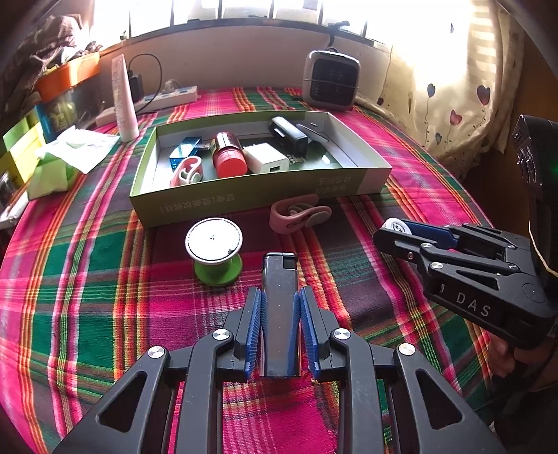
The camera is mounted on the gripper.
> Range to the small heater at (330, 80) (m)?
~0.347 m
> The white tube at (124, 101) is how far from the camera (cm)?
~20.5 cm
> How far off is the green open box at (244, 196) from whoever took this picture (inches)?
~6.5 in
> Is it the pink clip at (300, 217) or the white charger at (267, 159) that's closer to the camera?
The pink clip
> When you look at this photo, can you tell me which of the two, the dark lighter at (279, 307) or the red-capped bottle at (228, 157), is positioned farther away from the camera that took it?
The red-capped bottle
